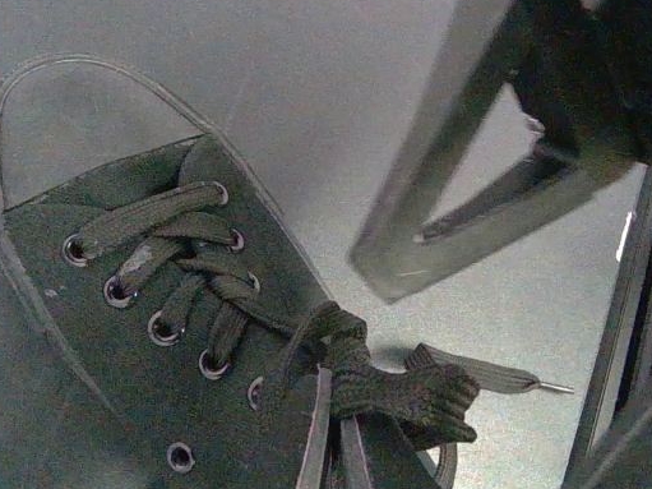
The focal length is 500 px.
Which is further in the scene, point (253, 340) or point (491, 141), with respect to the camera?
point (491, 141)

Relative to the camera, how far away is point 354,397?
80 mm

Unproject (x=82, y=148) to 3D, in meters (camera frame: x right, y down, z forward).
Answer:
(-0.072, -0.028, 0.148)

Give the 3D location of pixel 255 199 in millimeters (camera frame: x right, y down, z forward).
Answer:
(-25, -16, 178)

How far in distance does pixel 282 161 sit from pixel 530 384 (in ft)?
0.500

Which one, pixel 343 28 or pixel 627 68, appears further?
pixel 343 28

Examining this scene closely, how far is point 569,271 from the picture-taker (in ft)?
0.884

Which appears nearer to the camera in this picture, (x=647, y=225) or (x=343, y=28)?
(x=343, y=28)

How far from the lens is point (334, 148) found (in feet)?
0.797

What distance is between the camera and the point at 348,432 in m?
0.070

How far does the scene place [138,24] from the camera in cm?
22.9

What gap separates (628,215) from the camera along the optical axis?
30.9cm

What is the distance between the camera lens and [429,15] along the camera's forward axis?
31.2 cm

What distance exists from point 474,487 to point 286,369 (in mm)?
126

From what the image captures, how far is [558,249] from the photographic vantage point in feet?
0.896

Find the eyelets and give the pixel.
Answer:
(157,328)

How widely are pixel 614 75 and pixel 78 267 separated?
144 mm

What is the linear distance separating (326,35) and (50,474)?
0.234 metres
